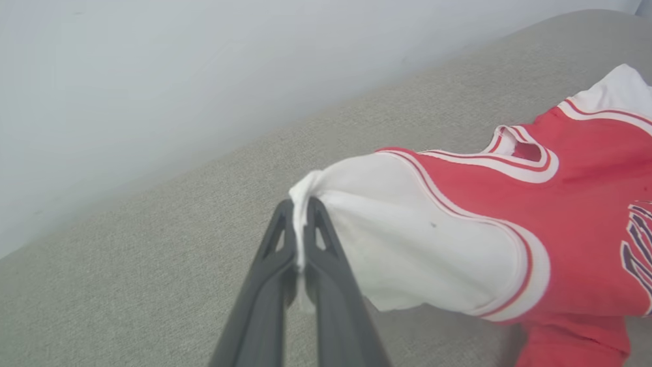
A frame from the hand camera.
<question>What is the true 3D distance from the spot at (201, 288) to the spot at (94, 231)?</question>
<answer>175 mm</answer>
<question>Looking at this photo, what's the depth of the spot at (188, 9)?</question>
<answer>424 mm</answer>
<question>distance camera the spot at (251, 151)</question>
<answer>398 mm</answer>
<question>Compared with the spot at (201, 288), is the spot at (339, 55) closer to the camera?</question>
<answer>no</answer>
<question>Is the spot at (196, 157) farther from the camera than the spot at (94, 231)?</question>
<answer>yes</answer>
